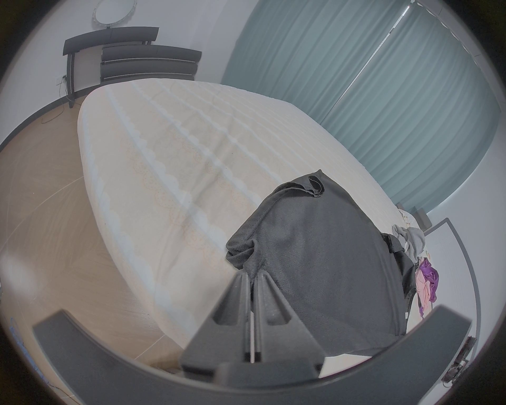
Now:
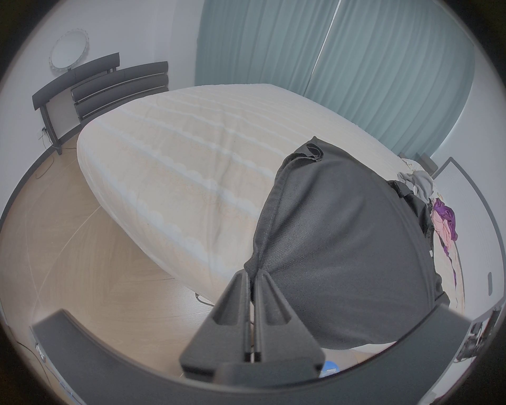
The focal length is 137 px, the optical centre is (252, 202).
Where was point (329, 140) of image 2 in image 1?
[333, 177]
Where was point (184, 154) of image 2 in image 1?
[171, 153]
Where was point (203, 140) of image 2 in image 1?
[198, 143]
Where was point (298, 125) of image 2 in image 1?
[307, 153]
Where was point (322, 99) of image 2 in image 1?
[337, 132]
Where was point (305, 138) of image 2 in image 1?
[310, 169]
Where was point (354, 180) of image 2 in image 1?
[349, 229]
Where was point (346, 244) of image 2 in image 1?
[321, 306]
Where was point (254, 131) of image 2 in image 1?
[258, 147]
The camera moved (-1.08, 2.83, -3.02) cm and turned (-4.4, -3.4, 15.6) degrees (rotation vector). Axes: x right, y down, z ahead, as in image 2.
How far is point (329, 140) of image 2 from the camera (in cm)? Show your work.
Same point in image 1: (333, 177)
Lens distortion: too large to triangulate
Estimated depth ≈ 38.6 cm
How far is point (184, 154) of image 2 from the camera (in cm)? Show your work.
Same point in image 1: (171, 153)
Lens distortion: too large to triangulate
Estimated depth ≈ 20.1 cm
